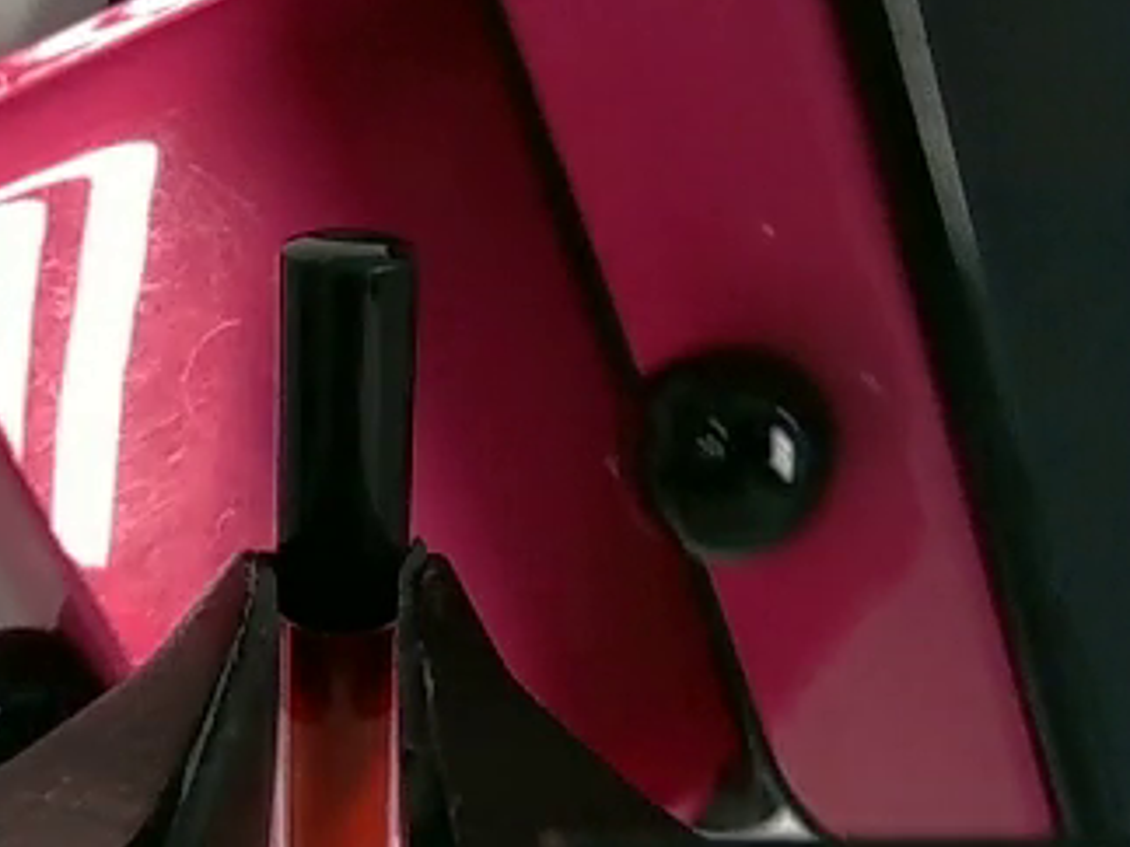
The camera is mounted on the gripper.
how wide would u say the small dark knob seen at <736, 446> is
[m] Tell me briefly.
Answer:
The small dark knob seen at <736, 446> is roughly 0.025 m across.
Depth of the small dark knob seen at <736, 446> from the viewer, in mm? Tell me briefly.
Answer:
Along the camera's viewing axis, the small dark knob seen at <736, 446> is 179 mm out.
